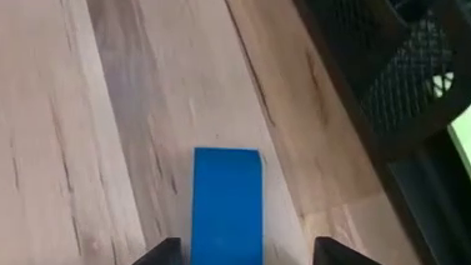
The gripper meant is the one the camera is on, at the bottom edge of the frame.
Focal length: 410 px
the small blue block L-R distance from jaws (centimeters) = 0.7 left
